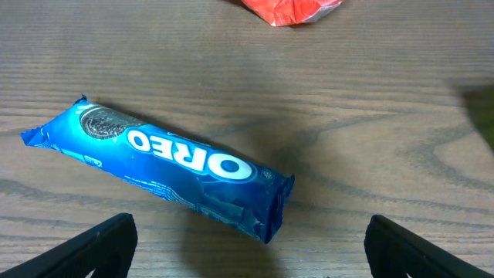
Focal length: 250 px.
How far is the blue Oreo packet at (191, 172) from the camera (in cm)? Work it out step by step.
Actual size: about 16.8 cm
Endpoints: (56, 117), (281, 210)
Size in the image = sqrt((281 - 56)^2 + (210 - 117)^2) = 243 px
Distance = focal length * actual size / size in the image = 250 * 16.8 / 243 = 17.3 cm
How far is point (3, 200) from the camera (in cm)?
19.6
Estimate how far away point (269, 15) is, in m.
0.245
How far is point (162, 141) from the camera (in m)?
0.166
